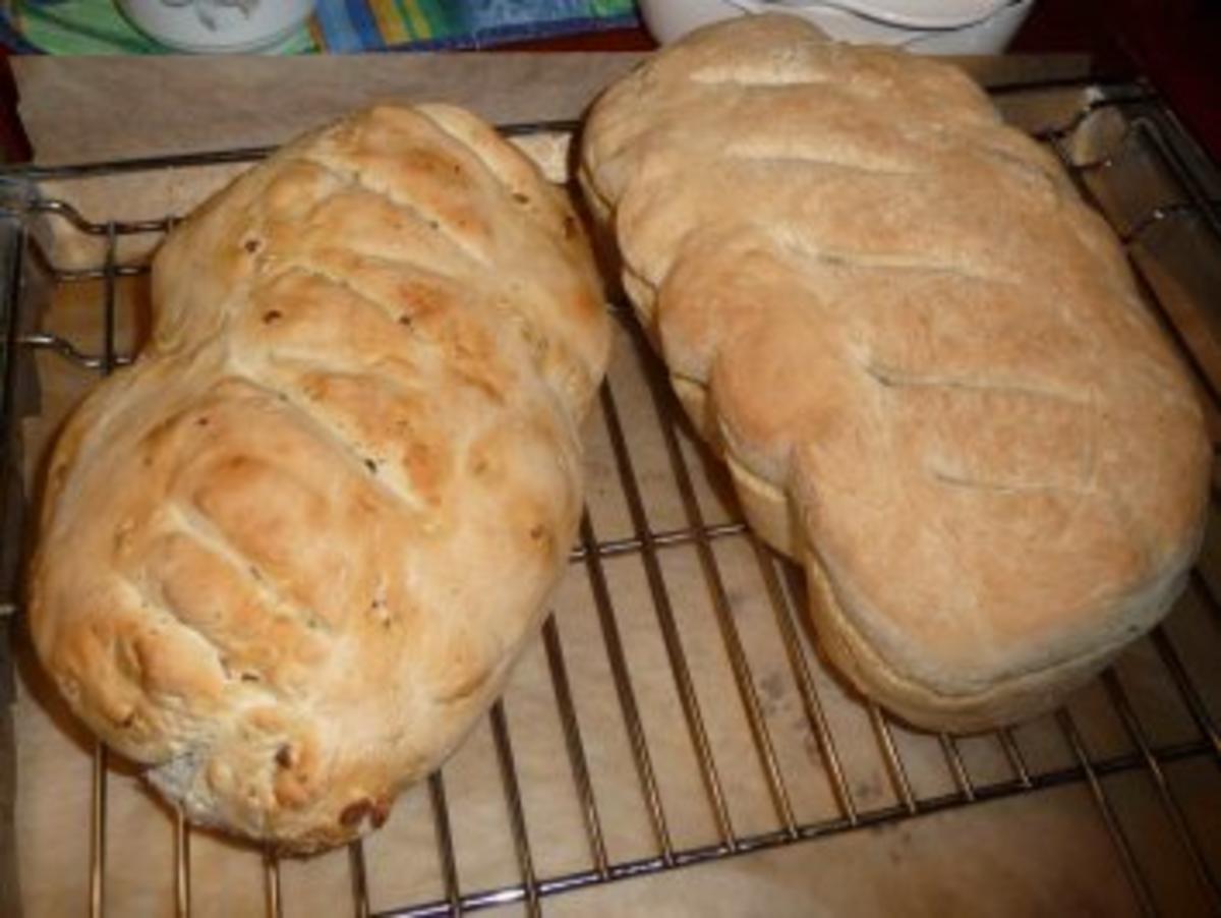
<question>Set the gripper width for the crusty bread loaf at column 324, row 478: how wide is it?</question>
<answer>roughly 0.158 m</answer>
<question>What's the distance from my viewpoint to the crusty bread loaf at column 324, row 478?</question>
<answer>roughly 0.607 m</answer>
